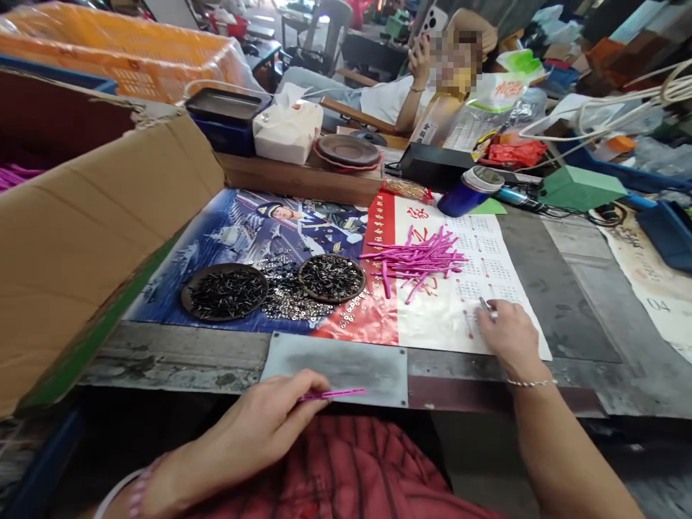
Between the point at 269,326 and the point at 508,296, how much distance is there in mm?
457

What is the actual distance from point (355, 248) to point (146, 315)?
35.5cm

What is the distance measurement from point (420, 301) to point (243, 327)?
0.295 meters

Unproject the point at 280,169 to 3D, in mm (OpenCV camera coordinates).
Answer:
(-124, -225, 428)

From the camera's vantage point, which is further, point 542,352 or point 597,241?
point 597,241

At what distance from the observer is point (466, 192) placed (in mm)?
519

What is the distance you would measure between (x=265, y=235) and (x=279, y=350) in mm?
262

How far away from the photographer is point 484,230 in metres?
0.563

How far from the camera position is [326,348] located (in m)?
0.327

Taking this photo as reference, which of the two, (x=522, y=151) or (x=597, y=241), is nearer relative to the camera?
(x=597, y=241)

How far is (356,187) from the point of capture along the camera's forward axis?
1.509ft

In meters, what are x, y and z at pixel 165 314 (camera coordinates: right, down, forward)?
(-0.255, 0.102, 0.316)

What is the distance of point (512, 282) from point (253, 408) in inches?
20.90

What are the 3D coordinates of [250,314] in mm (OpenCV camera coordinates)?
(-141, 108, 334)

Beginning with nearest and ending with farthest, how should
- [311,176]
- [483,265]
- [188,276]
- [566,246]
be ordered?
1. [188,276]
2. [311,176]
3. [483,265]
4. [566,246]

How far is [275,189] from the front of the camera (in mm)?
479

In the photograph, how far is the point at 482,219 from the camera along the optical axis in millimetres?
586

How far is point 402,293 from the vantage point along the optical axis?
1.354 feet

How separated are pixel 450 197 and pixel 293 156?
368mm

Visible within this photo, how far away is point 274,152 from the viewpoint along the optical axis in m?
0.389

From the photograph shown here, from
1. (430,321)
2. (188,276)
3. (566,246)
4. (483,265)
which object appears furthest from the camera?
(566,246)

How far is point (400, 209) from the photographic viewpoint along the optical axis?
0.545 m

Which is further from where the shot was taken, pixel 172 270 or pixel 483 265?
pixel 483 265
